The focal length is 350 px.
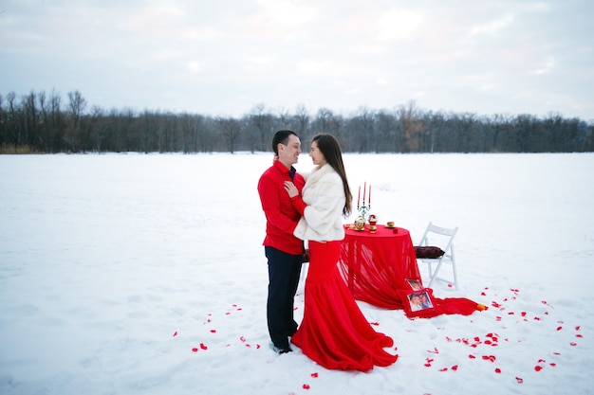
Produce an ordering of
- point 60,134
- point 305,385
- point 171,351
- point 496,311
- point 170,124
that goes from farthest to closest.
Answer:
point 170,124 > point 60,134 > point 496,311 > point 171,351 > point 305,385

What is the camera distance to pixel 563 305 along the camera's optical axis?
15.2 feet

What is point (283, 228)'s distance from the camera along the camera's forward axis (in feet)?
10.1

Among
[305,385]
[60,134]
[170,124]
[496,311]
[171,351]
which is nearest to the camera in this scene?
[305,385]

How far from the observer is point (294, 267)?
3.45 metres

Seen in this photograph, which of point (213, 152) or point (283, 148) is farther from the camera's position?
point (213, 152)

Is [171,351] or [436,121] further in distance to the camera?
[436,121]

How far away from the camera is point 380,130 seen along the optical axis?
249 ft

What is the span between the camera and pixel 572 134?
231ft

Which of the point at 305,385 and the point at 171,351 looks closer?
the point at 305,385

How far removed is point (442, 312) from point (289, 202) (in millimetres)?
2550

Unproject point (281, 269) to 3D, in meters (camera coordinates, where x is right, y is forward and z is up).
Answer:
(-0.15, 3.31, -0.67)

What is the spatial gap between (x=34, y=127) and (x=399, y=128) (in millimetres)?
66046

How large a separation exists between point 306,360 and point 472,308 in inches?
93.6

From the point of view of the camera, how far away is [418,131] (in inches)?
2938

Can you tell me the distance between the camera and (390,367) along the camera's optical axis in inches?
128

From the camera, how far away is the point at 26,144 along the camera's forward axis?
172 feet

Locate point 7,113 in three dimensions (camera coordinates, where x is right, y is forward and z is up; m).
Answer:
(-44.53, 54.38, 12.97)

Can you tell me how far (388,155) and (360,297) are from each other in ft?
178

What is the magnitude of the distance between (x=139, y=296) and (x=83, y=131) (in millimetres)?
63345

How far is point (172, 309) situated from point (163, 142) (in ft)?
225

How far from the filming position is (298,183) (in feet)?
11.0

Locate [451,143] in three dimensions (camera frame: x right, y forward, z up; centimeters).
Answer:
(3261, 7488, 1144)
